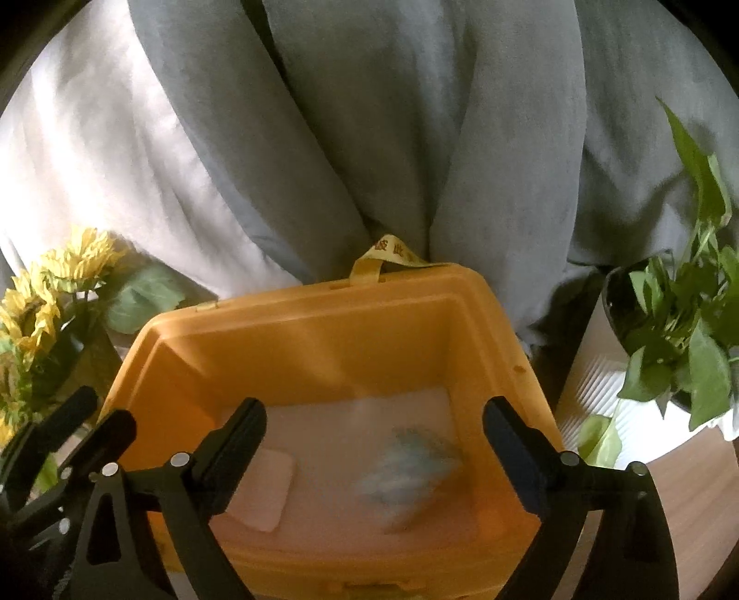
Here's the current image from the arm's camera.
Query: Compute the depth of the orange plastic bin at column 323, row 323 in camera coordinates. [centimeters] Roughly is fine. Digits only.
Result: 21
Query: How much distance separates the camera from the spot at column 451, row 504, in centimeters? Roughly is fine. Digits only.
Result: 19
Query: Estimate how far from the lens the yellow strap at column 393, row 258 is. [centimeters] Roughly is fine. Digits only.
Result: 18
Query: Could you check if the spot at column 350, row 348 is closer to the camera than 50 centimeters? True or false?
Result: true
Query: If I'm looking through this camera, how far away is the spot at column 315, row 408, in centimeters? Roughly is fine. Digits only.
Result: 27
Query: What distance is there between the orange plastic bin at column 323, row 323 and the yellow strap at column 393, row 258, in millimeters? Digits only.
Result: 70
